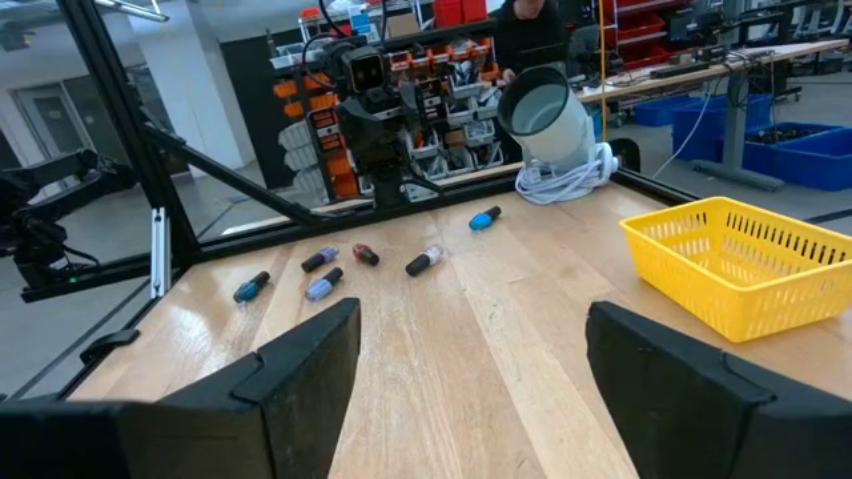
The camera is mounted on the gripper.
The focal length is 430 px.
remaining stroke from the jaw tips to the basket at [750, 266]:
0.265 m
the basket at [750, 266] left or right of hand:
right
